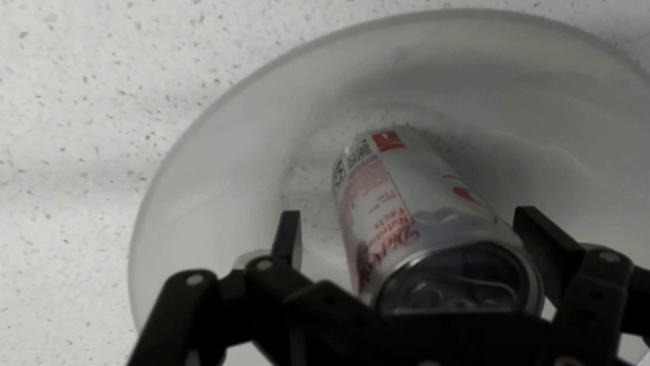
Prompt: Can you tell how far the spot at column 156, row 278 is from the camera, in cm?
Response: approximately 13.2cm

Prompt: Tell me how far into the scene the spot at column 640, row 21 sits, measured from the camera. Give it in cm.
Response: approximately 18.5cm

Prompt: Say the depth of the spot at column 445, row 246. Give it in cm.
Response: approximately 11.3cm

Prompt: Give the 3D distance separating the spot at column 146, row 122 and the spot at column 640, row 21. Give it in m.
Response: approximately 0.244m

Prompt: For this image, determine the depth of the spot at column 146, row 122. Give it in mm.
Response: approximately 194mm

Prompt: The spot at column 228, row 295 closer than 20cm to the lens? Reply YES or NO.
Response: YES

